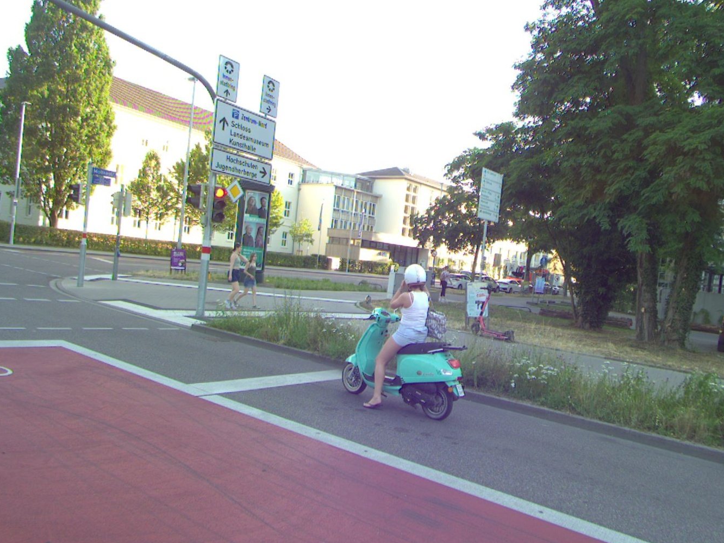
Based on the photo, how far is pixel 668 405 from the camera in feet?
22.0

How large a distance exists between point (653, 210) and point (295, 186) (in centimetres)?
6610

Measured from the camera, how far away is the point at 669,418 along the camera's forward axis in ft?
20.7

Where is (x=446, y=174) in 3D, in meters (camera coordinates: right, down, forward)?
(6.33, -6.97, 39.75)

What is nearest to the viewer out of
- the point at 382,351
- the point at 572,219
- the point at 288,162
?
the point at 382,351

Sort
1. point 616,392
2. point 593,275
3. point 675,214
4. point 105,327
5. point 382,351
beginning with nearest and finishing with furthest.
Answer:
point 382,351, point 616,392, point 105,327, point 675,214, point 593,275

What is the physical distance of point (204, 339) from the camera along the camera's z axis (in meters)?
10.2

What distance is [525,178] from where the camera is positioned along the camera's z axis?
18.1 metres

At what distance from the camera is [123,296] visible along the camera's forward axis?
1554cm

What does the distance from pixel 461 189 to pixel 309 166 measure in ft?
141

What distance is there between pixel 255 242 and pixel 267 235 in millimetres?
697

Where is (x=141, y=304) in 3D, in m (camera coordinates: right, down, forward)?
(-5.63, 0.82, 14.20)

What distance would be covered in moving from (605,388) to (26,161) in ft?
152

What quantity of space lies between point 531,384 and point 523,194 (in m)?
12.8

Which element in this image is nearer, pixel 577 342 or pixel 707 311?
pixel 577 342

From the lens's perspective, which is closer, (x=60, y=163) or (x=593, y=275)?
(x=593, y=275)

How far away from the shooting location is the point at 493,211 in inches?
556

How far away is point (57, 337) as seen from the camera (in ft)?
28.1

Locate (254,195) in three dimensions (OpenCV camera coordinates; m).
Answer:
(-4.76, -3.25, 24.45)

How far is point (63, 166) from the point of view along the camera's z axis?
38728mm

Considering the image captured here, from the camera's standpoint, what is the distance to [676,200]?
1230cm

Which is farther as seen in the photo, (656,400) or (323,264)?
(323,264)

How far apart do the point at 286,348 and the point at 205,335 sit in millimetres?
2091
